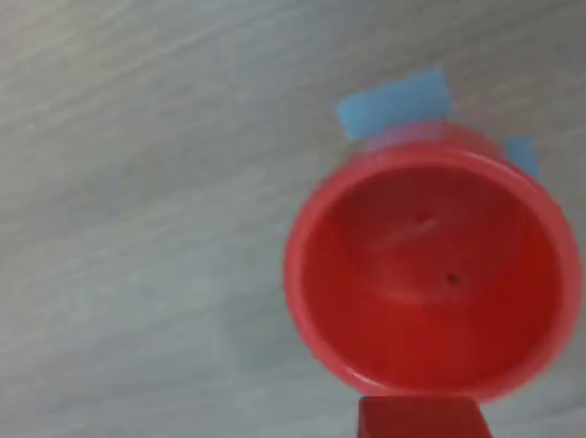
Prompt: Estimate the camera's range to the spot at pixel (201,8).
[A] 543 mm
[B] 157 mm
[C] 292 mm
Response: C

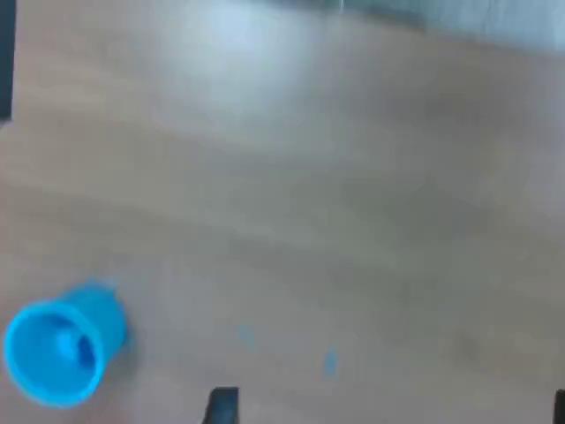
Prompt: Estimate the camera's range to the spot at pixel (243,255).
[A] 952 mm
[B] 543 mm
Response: B

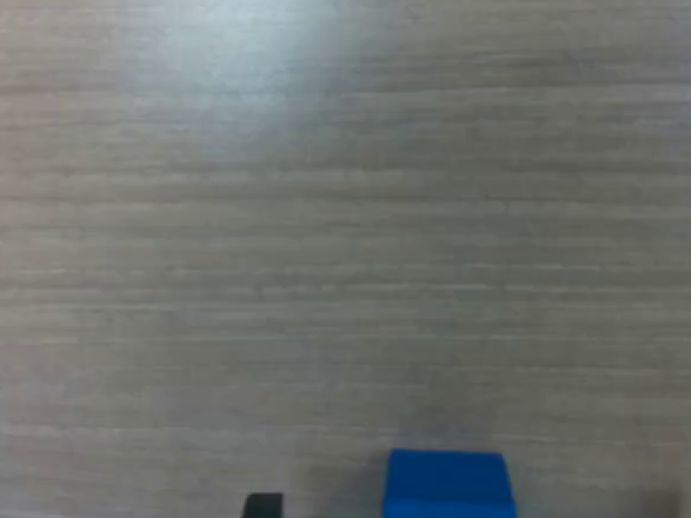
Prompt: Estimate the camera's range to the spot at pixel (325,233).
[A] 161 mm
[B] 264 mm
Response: A

